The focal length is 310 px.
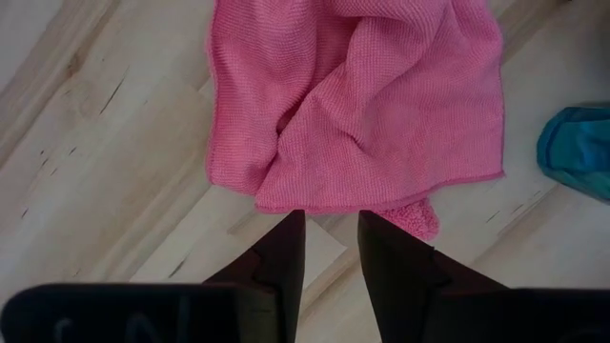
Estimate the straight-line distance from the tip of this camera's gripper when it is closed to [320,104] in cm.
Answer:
10.0

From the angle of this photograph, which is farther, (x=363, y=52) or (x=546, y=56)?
(x=546, y=56)

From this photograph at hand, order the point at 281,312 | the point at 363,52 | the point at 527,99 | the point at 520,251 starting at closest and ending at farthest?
the point at 281,312, the point at 363,52, the point at 527,99, the point at 520,251

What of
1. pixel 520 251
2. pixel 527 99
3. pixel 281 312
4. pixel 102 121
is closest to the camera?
pixel 281 312

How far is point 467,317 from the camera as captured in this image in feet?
0.15

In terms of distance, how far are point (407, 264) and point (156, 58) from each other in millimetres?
202

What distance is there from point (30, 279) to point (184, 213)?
0.13 meters

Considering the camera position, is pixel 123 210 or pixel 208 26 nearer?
pixel 208 26

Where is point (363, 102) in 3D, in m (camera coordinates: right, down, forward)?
(0.033, -0.043, 0.182)

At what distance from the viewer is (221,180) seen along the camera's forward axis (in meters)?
0.20

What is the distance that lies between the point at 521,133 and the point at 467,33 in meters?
0.09

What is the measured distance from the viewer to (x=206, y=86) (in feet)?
0.68

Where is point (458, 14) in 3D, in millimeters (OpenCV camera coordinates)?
(97, -102, 195)

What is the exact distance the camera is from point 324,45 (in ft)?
0.65

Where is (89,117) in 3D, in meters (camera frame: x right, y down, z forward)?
(-0.147, -0.038, 0.206)

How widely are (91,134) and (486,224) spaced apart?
1.014 ft

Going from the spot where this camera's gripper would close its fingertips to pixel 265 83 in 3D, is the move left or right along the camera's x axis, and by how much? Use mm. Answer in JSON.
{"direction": "left", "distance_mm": 36}

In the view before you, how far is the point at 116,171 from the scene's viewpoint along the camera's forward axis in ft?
0.71

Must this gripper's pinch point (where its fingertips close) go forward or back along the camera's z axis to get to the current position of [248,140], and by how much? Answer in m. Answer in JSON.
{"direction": "forward", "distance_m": 0.090}

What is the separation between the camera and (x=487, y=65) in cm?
20.5

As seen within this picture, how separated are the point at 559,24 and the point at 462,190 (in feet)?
0.44

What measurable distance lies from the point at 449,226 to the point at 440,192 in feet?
0.10

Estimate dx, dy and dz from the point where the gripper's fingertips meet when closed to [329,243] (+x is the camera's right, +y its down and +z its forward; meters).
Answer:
(0.008, 0.036, 0.139)

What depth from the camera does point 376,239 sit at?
0.275ft

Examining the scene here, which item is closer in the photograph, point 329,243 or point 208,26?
point 208,26

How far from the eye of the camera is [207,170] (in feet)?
0.67

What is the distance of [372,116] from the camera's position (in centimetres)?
19.8
